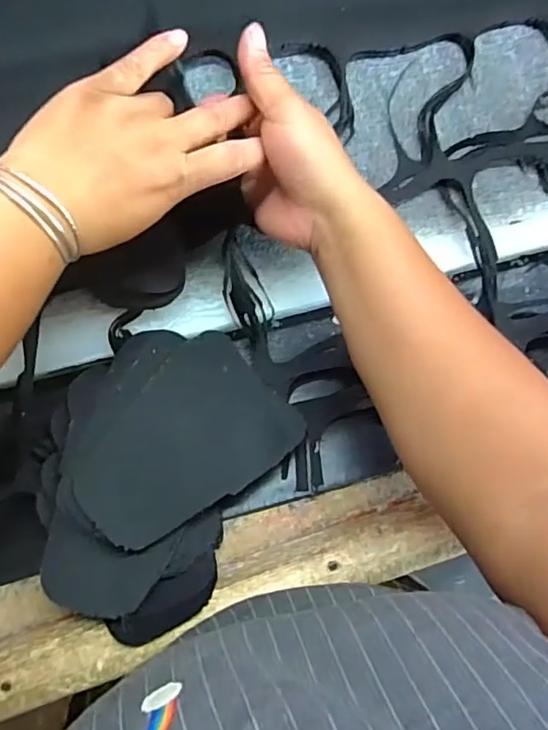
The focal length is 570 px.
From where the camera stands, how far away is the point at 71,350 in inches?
16.39

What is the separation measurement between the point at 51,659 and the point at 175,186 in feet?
1.031

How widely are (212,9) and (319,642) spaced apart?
455 mm

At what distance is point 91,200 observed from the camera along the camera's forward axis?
0.298 meters

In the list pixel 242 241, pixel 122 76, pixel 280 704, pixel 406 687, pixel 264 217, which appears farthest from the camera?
pixel 242 241

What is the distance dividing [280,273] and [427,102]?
18.5 cm

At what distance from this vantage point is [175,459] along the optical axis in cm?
39.6

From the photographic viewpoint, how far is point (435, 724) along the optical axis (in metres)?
0.202

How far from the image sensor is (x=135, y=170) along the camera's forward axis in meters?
0.307

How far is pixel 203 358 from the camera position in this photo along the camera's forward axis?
1.335 ft

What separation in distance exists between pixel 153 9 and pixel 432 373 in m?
0.365

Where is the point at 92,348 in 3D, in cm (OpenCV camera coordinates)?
(-13.4, -1.2, 41.8)

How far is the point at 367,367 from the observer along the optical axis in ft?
1.170

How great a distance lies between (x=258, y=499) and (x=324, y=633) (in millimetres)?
177

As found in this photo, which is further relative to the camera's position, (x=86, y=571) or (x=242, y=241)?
(x=242, y=241)

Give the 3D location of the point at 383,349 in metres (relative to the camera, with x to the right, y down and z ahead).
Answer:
(0.066, -0.009, 0.343)

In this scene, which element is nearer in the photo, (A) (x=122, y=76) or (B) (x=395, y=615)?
(B) (x=395, y=615)

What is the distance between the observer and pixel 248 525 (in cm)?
43.3

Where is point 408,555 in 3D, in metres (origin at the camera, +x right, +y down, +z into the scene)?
(0.096, 0.136, 0.405)

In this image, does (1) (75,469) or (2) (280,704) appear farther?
(1) (75,469)

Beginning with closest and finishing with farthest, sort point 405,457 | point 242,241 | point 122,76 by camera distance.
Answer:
1. point 122,76
2. point 405,457
3. point 242,241

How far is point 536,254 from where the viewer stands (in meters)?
0.485

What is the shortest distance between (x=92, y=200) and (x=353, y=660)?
0.254m
